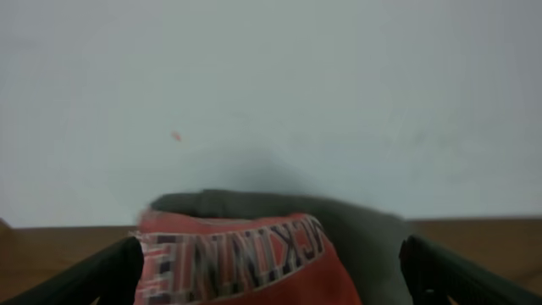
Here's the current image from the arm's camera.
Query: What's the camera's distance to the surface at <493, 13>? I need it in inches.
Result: 9.0 inches.
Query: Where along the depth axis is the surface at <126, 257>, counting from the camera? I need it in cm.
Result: 8.6 centimetres.
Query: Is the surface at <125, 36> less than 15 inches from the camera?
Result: Yep.
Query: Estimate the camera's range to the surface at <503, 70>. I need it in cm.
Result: 26.0 centimetres.
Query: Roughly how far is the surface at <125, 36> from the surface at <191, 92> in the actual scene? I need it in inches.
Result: 3.0 inches.
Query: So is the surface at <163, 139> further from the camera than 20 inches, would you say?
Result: Nope.
